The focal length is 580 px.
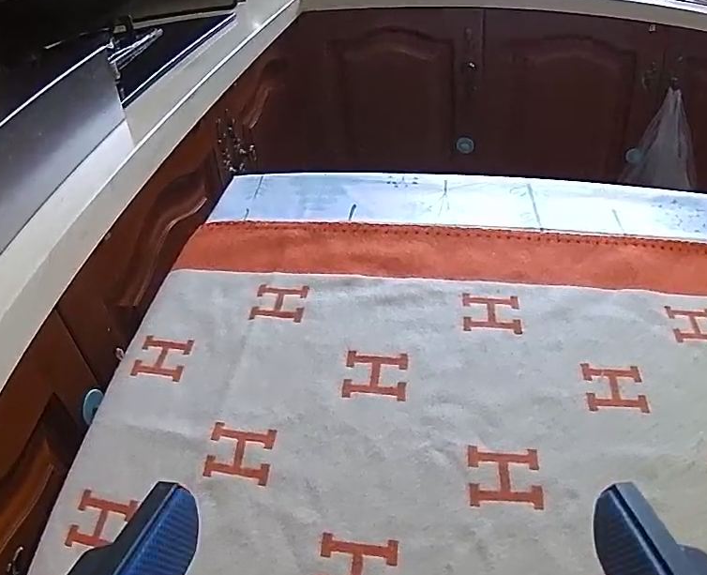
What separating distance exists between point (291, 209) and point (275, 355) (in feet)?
0.676

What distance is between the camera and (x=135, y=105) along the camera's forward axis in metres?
0.620

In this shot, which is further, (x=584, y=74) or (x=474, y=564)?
(x=584, y=74)

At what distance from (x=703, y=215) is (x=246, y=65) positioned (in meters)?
0.631

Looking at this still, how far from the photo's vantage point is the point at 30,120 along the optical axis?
0.439 meters

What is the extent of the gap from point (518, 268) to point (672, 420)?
0.191 m

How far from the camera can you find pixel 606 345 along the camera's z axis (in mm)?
412

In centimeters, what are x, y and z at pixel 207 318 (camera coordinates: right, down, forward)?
(-12.3, 2.5, 47.5)

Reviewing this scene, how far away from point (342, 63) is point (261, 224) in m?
0.649

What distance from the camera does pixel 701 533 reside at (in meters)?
0.285

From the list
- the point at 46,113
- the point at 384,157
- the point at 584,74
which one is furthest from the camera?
the point at 384,157

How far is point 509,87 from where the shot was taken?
106.5 centimetres

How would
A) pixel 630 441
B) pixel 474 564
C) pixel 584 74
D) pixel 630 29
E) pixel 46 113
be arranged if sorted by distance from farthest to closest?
pixel 584 74
pixel 630 29
pixel 46 113
pixel 630 441
pixel 474 564

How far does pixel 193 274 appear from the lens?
1.714 ft

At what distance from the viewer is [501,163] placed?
3.850ft

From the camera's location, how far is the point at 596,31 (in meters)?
0.954

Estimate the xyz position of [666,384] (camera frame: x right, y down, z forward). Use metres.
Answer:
(0.230, 0.069, 0.376)

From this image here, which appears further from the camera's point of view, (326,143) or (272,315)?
(326,143)

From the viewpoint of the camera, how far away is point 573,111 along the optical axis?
106.9 cm

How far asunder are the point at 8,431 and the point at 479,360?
37.0 cm

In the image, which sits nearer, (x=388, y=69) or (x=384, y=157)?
(x=388, y=69)

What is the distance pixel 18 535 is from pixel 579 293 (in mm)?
509

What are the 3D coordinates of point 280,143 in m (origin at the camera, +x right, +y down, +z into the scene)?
(-0.133, -0.260, 1.019)
